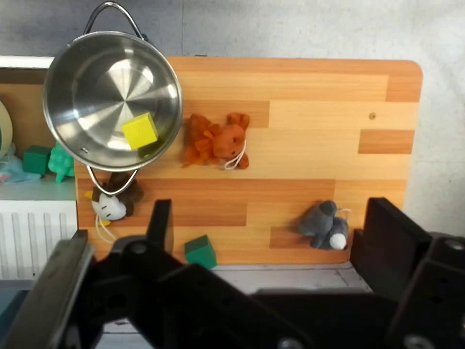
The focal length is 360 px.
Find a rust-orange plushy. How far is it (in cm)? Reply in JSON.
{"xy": [221, 141], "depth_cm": 39.3}
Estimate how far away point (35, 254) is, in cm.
43.5
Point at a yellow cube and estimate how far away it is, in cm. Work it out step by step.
Position in the image: (140, 131)
Edge pixels: (125, 137), (154, 125)
Size in the image = sqrt((154 - 125)**2 + (137 - 125)**2) = 31 px
Actual size ~ 3.4 cm
Depth = focal length * actual size / size in the image = 360 * 3.4 / 31 = 39.5 cm
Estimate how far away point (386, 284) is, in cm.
38.0
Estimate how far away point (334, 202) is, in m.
0.443
